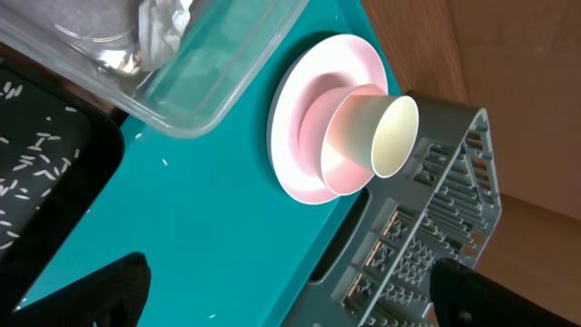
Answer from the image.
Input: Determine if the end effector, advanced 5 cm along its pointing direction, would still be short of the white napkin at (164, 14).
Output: Yes
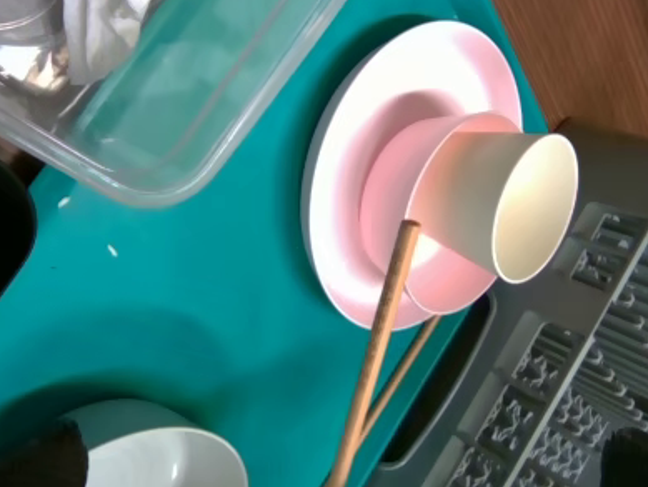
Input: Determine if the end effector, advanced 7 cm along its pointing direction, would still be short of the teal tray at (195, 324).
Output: Yes
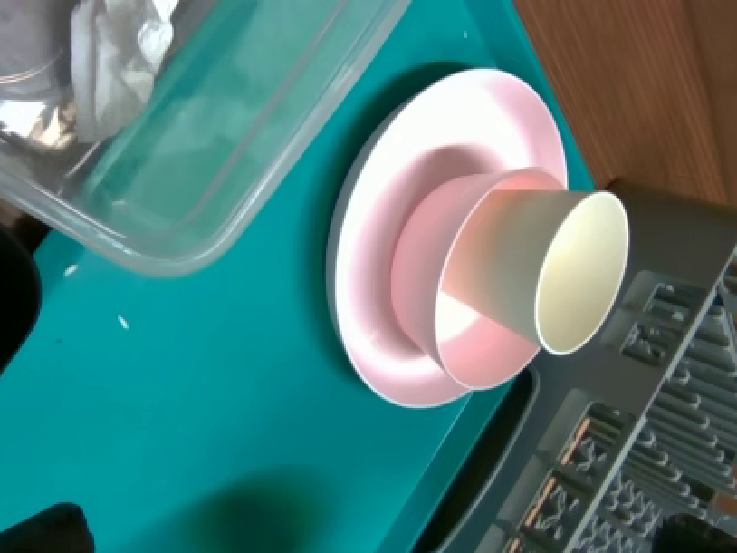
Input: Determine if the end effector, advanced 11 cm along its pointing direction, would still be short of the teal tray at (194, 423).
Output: Yes
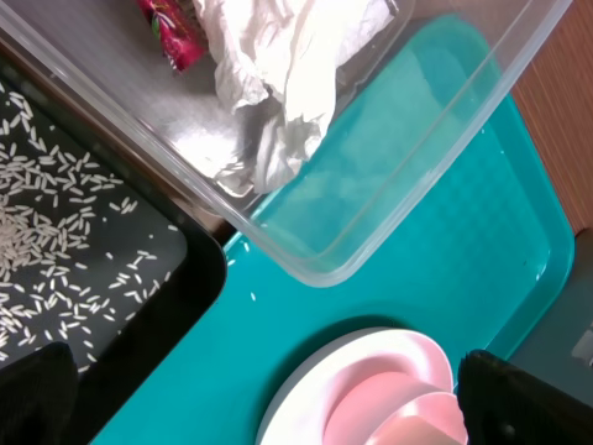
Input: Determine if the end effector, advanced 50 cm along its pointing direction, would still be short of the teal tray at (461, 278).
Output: No
